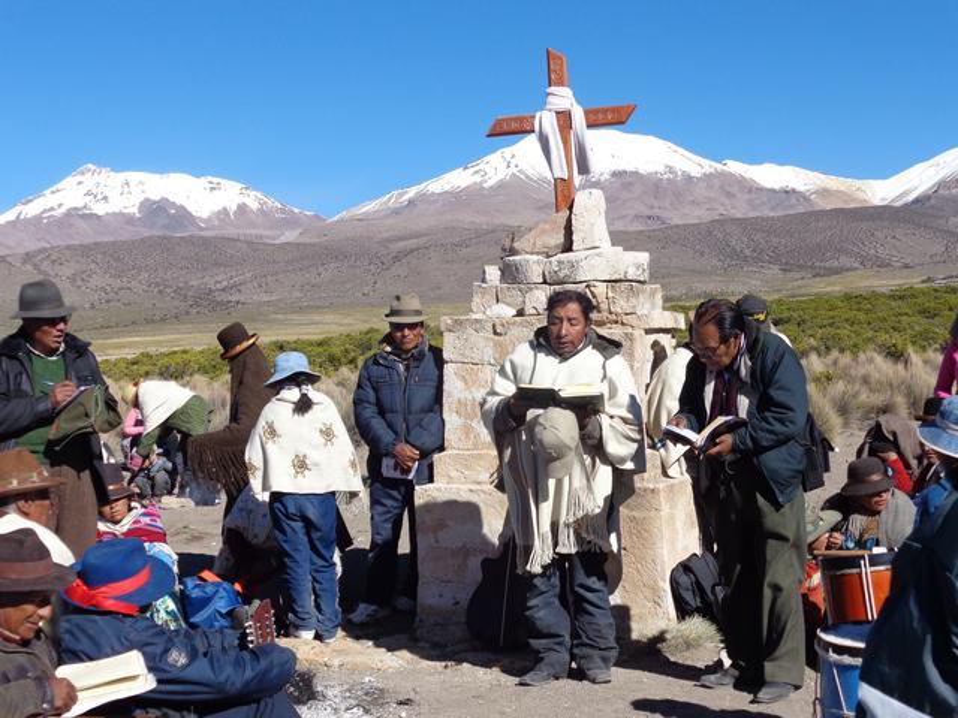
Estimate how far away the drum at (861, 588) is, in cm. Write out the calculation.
Edges: (822, 582), (891, 582)
Physical size ≈ 26.8 cm
Size in the image = 891 − 822 = 69 px
Focal length ≈ 1170 px
Depth = focal length × physical size ÷ size in the image = 1170 × 26.8 ÷ 69 = 454.4 cm
